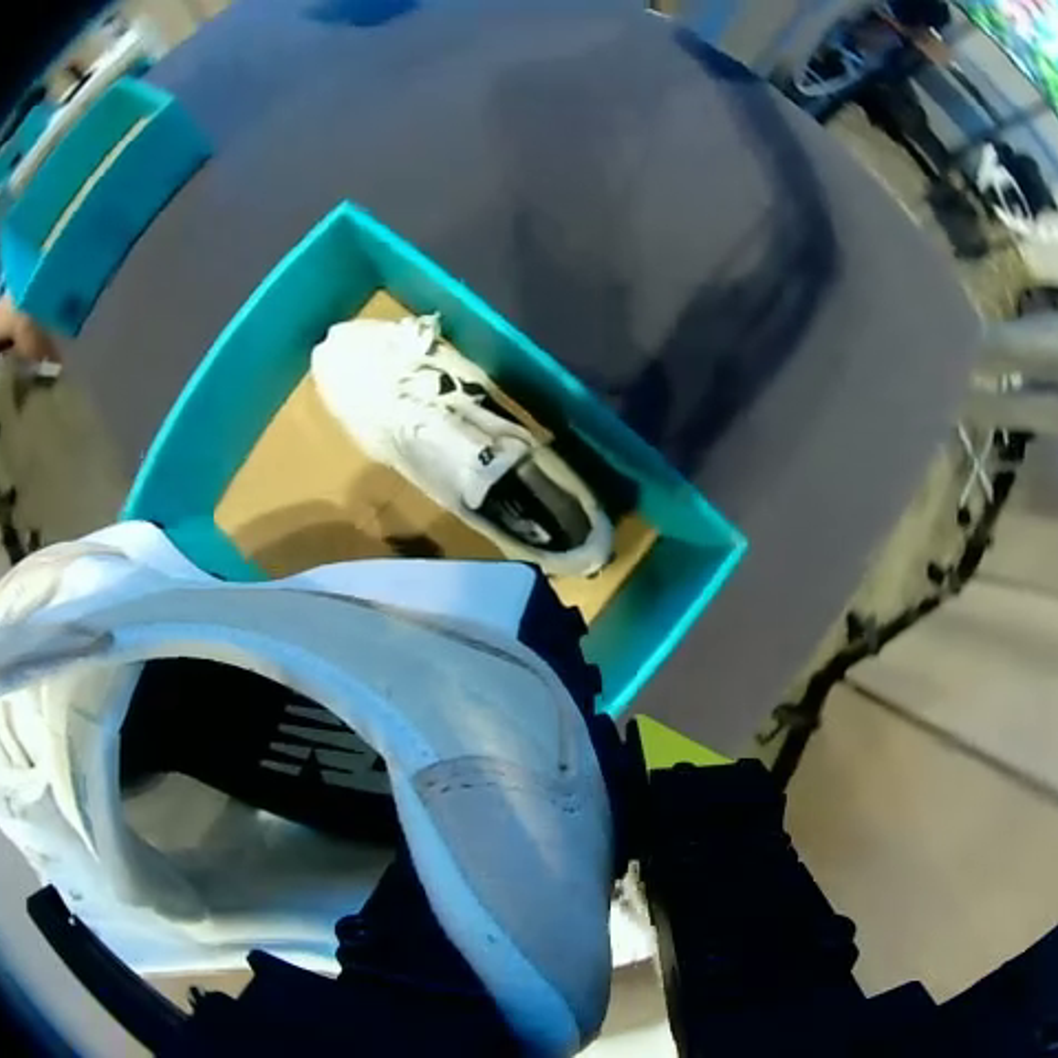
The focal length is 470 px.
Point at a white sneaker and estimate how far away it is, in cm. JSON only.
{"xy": [413, 402], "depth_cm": 29.5}
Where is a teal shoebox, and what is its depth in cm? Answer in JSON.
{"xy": [349, 263], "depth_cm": 28.2}
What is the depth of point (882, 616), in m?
1.44
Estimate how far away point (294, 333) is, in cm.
29.0
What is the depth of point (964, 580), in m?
1.43
